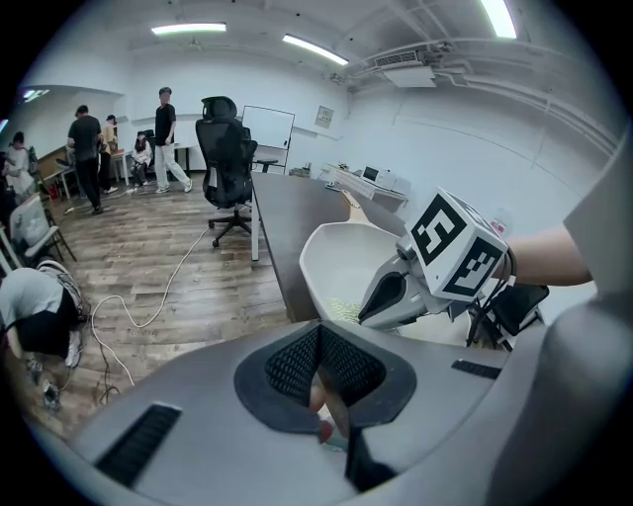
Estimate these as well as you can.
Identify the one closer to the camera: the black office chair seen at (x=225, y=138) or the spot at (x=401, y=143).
black office chair seen at (x=225, y=138)
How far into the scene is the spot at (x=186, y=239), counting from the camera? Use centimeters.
128.5
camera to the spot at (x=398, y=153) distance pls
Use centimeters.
257.8
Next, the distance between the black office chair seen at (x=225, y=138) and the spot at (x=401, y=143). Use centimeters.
321.8
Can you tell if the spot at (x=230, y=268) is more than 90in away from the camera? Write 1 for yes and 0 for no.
0
